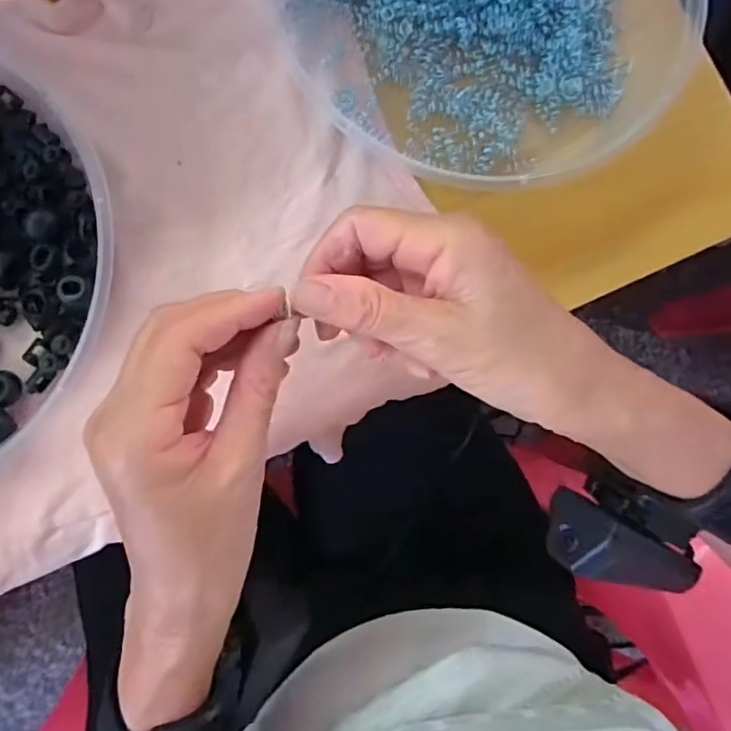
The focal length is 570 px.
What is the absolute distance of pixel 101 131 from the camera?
27.4cm

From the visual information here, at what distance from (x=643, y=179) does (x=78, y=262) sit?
1.037 feet

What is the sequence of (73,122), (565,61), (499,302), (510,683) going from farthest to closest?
(510,683), (565,61), (73,122), (499,302)

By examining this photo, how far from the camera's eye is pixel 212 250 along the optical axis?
290 millimetres

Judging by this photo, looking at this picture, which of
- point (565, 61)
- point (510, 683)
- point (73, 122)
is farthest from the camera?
point (510, 683)

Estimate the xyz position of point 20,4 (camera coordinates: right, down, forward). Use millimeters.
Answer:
(-183, -191, 259)

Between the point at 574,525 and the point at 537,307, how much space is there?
0.106 metres

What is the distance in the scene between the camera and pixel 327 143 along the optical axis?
294mm

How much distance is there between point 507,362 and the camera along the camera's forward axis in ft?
0.706

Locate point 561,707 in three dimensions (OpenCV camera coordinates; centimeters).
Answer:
(9.2, 16.1, 32.0)

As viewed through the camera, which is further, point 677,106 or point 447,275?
point 677,106

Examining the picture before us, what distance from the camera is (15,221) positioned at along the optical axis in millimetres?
259

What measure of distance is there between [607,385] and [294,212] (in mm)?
170

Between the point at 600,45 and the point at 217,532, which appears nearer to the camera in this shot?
the point at 217,532

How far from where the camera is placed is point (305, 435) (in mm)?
303

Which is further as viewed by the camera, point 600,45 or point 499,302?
point 600,45

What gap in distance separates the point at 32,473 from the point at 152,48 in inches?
9.10

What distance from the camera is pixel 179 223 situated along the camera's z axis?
0.935 feet

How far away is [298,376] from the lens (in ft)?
0.975

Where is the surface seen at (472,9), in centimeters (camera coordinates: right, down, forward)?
(5.7, -19.3, 28.9)

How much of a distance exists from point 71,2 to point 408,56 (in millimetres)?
186

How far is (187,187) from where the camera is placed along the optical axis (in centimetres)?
28.6

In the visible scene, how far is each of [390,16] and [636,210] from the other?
0.181m
